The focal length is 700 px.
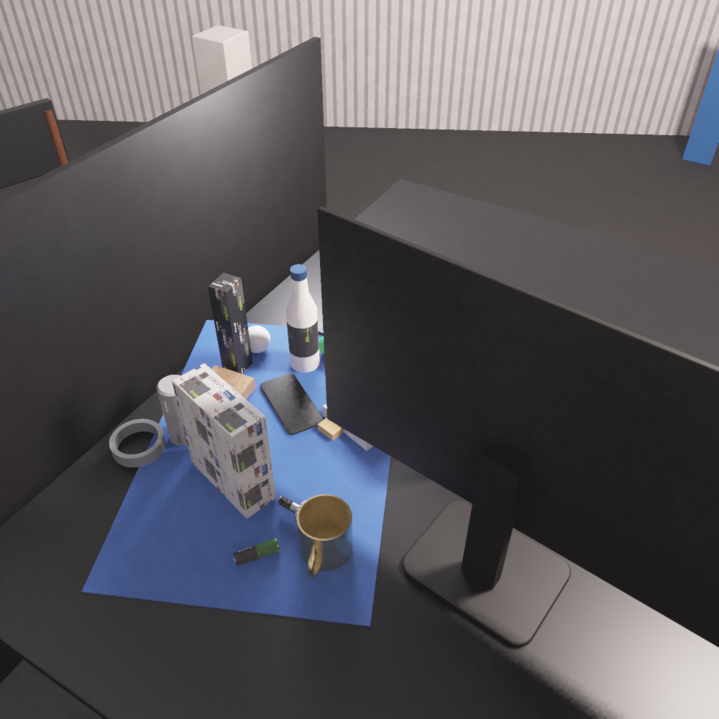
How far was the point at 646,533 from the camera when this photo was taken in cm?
82.1

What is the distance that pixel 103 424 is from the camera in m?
1.679

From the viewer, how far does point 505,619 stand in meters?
1.012

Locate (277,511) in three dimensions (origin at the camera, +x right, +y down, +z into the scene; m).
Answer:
(-0.137, 0.252, 1.162)

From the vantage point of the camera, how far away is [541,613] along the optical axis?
1.018 metres

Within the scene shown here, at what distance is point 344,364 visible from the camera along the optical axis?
1017 mm

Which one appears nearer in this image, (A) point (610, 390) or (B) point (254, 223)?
(A) point (610, 390)

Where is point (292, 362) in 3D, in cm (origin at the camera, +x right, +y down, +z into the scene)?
(-13.4, 0.5, 140.8)

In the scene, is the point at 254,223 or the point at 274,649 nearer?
the point at 274,649

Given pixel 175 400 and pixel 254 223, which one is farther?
pixel 254 223

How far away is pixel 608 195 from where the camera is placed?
3422 mm

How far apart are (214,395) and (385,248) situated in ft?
1.308

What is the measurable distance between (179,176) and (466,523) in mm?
1021

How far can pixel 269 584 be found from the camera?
1.063 metres

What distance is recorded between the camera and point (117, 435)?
1260 millimetres

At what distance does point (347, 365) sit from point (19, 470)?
88.6 centimetres

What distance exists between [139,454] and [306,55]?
3.946ft
